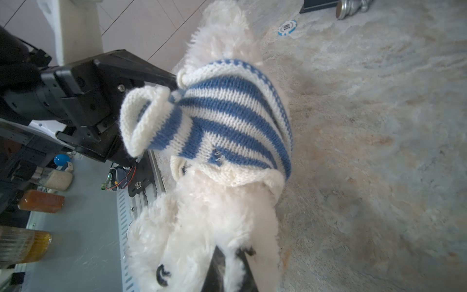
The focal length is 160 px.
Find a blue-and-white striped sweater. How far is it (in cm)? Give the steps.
Position in the image: (219, 121)
Opposite edges: (125, 98), (289, 124)
Size in pixels = √((289 − 125)² + (124 − 98)²) = 166 px
Real size ≈ 9.5 cm
Depth = focal length × real size ÷ size in pixels = 160 × 9.5 ÷ 166 = 9.2 cm
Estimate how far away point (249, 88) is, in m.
0.090
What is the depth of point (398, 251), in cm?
16.5
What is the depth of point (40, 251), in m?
0.450
